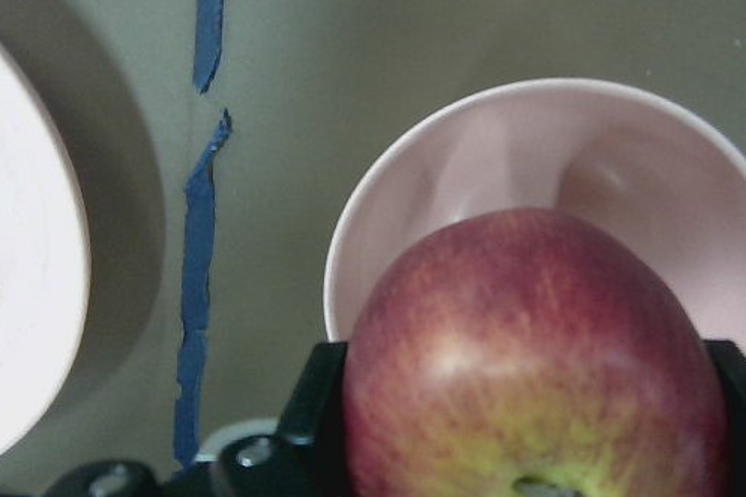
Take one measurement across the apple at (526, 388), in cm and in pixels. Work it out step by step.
Actual size ≈ 6.7 cm
Edge pixels: (344, 388), (719, 388)
Size in pixels = 719 - 344 = 375 px
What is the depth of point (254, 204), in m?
0.233
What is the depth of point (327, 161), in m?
0.228
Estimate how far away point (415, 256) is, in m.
0.140
